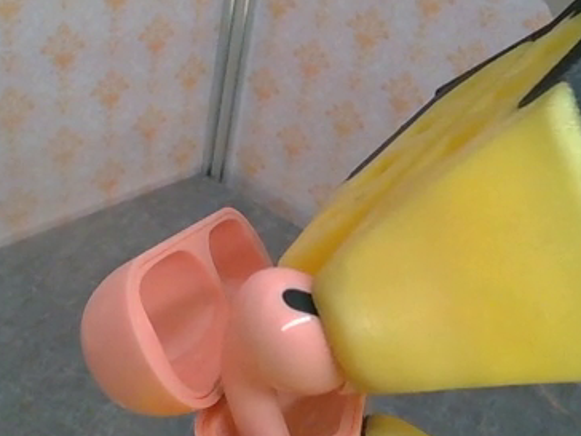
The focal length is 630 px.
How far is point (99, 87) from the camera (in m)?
0.782
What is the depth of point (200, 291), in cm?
9.7
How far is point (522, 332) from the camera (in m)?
0.070
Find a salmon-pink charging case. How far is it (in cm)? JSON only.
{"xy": [185, 305], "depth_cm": 9.3}
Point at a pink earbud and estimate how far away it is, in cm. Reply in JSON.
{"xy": [278, 356], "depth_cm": 7.3}
